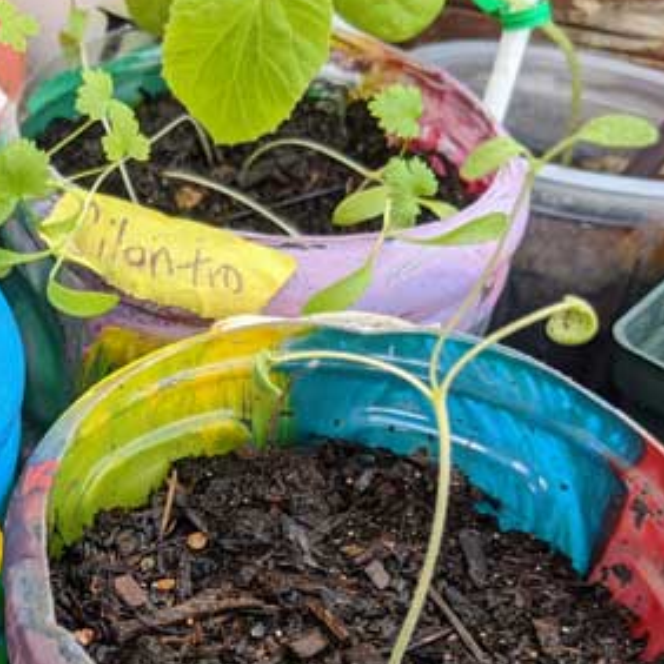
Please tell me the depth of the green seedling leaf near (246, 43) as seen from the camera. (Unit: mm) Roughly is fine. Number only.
427
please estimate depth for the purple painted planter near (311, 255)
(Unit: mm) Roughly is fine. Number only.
447
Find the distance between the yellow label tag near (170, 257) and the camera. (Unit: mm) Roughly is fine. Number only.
449
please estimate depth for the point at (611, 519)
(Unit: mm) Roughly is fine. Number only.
416
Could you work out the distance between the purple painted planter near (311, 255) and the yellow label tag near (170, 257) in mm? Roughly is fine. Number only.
30
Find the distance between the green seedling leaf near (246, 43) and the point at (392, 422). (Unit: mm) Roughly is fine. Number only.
86
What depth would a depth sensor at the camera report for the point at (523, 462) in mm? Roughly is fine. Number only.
431
